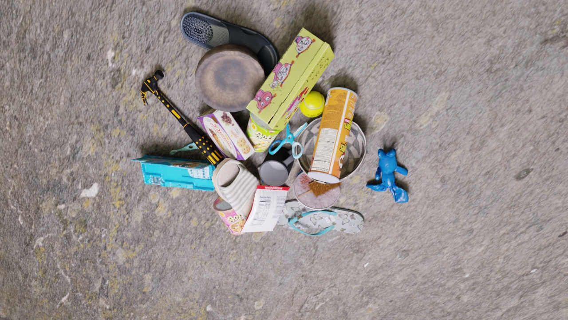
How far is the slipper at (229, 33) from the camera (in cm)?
98.4
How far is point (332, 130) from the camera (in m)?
0.931
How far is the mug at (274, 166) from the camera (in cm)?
109.7
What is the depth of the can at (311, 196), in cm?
113.4
